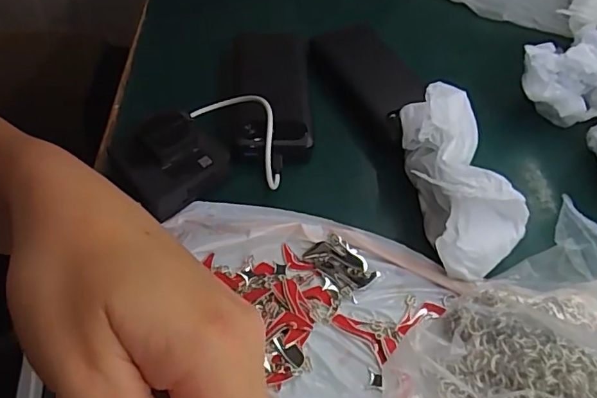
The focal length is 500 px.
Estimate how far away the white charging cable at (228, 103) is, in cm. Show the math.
Opposite edges: (191, 111), (277, 188)
Actual size ≈ 9.6 cm
Apparent size = √((277 − 191)² + (188 − 111)²) = 115 px
Depth = focal length × actual size ÷ apparent size = 500 × 9.6 ÷ 115 = 41.7 cm
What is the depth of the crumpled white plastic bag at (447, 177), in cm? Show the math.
Opposite edges: (411, 103), (500, 263)
Actual size ≈ 13.8 cm
Apparent size = √((500 − 411)² + (263 − 103)²) = 183 px
Depth = focal length × actual size ÷ apparent size = 500 × 13.8 ÷ 183 = 37.7 cm
